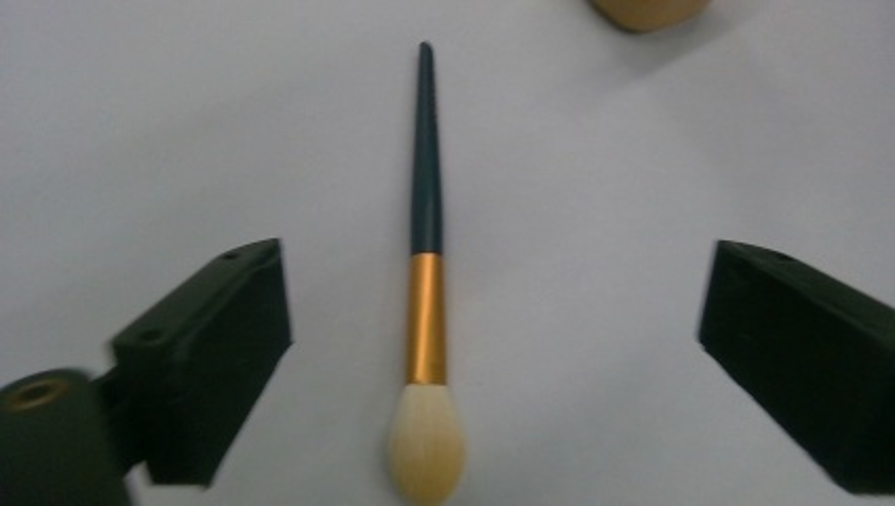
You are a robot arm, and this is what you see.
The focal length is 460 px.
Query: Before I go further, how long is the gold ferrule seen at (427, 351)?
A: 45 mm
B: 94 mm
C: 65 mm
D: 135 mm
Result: A: 45 mm
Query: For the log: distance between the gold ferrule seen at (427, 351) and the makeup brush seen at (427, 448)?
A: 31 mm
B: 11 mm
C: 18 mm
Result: A: 31 mm
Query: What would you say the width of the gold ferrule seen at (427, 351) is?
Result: 13 mm.
